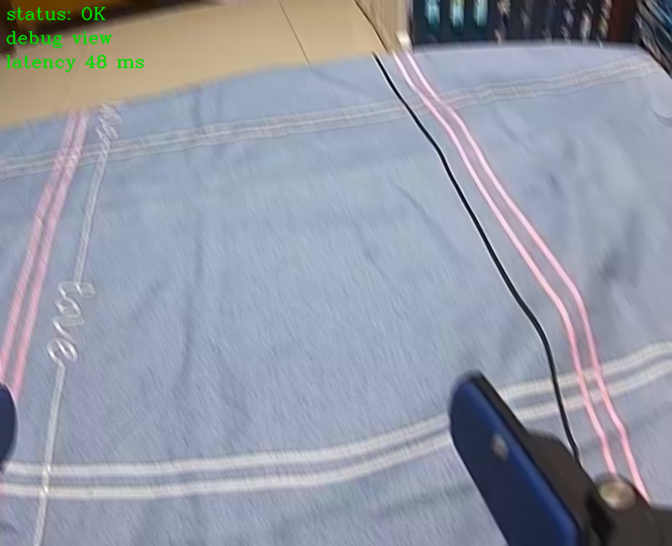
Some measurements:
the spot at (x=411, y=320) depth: 319 mm
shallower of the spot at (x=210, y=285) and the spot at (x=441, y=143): the spot at (x=210, y=285)
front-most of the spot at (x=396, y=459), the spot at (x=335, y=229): the spot at (x=396, y=459)
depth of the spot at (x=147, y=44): 1700 mm
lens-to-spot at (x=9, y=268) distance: 348 mm
